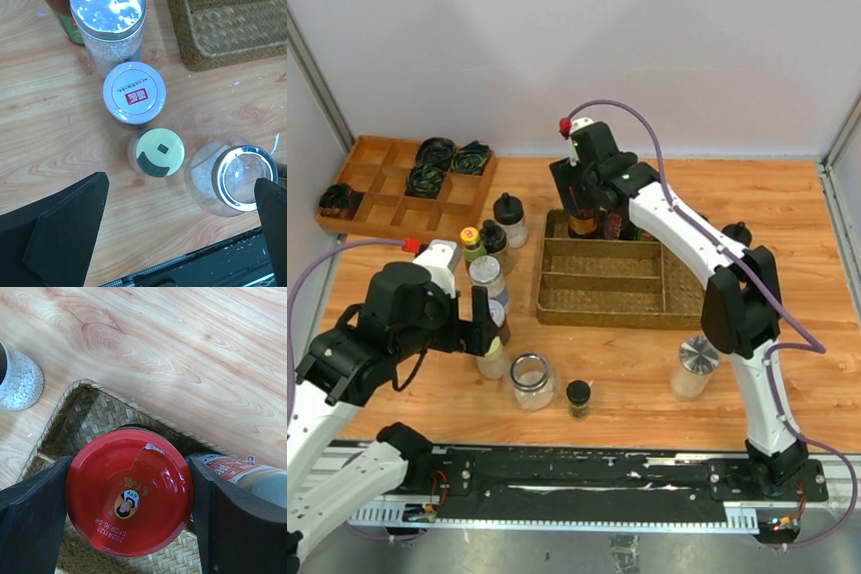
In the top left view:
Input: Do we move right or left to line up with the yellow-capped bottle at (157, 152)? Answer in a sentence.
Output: In the photo, the yellow-capped bottle at (157, 152) is found to the left of the gripper.
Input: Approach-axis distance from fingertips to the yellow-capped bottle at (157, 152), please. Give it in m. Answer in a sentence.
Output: Along where the gripper points, the separation between its tips and the yellow-capped bottle at (157, 152) is 0.069 meters.
